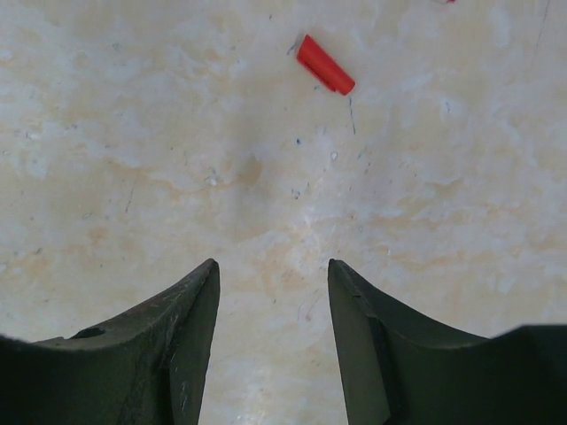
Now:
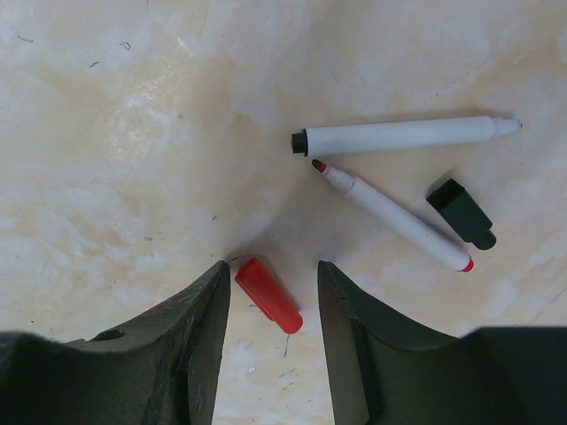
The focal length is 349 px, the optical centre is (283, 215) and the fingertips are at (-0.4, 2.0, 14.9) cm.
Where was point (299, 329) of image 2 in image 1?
[354, 87]
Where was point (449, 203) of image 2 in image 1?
out of view
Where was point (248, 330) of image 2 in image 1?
[320, 113]
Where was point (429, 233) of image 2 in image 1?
out of view
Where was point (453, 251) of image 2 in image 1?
out of view
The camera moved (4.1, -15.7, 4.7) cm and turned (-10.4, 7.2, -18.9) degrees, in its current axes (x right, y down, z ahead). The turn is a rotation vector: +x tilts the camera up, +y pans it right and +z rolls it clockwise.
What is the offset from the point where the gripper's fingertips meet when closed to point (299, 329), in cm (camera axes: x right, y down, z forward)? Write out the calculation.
In image 1: (354, 87)
Lens distortion: small
Without the rotation = (354, 87) rotated by (10.4, -7.2, 18.9) degrees = (364, 40)
Parallax in y = 40 - 329 = -289 px
Pixels from centre = 40 - 215 = -175 px
Depth = (focal length * move down - pixels from centre * move ahead) / parallax = (349 * (-15.7) - (-175) * 4.7) / (-289) = (-5479.3 - (-822.5)) / (-289) = -4656.8 / (-289) = 16.1 cm
Right of the camera = (x - centre x) * depth / focal length = (299 - 283) * 16.1 / 349 = 0.7 cm
Down from the camera = (y - centre y) * depth / focal length = (329 - 215) * 16.1 / 349 = 5.3 cm
Offset = (right, down, depth) - fingertips = (0.7, 5.3, 16.1) - (-0.4, 2.0, 14.9) = (1.1, 3.3, 1.2) cm
Would closing now pinch that exact spot? no
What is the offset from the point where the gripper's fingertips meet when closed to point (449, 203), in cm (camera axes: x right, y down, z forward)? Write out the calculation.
In image 1: out of view, so can't triangulate
Depth ≈ 13.2 cm
Right of the camera = (x - centre x) * depth / focal length = (449 - 283) * 13.2 / 349 = 6.3 cm
Down from the camera = (y - centre y) * depth / focal length = (203 - 215) * 13.2 / 349 = -0.5 cm
Offset = (right, down, depth) - fingertips = (6.3, -0.5, 13.2) - (-0.4, 2.0, 14.9) = (6.7, -2.5, -1.7) cm
Would closing now pinch that exact spot? no
